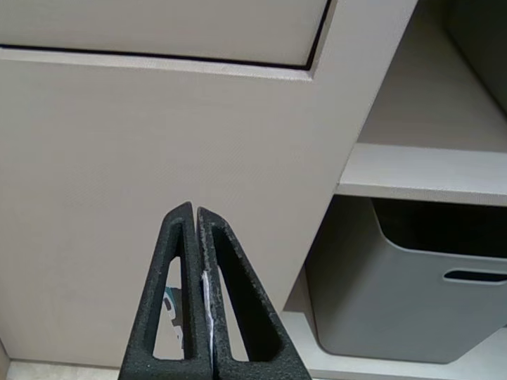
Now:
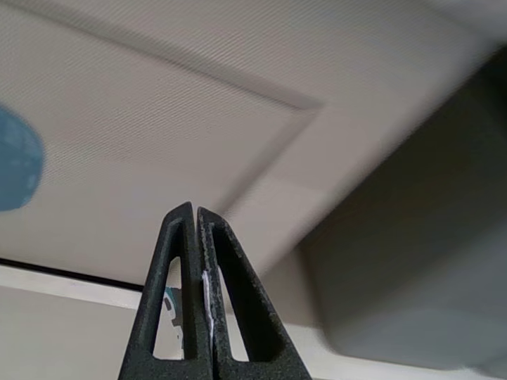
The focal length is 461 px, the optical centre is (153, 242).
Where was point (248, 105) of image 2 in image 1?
out of view
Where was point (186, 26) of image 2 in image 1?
out of view
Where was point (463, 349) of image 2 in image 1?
out of view
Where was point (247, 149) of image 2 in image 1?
out of view
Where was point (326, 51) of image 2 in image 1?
out of view
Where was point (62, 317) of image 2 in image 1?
[228, 88]
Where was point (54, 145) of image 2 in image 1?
out of view
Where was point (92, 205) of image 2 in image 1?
out of view
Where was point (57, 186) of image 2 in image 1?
out of view
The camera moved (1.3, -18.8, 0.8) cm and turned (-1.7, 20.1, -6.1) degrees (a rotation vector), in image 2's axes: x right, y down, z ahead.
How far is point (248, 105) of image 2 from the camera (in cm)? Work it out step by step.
In image 1: out of view, so can't triangulate
Estimated depth ≈ 20.6 cm
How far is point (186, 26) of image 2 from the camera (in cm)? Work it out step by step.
In image 1: out of view, so can't triangulate
Estimated depth ≈ 17.4 cm
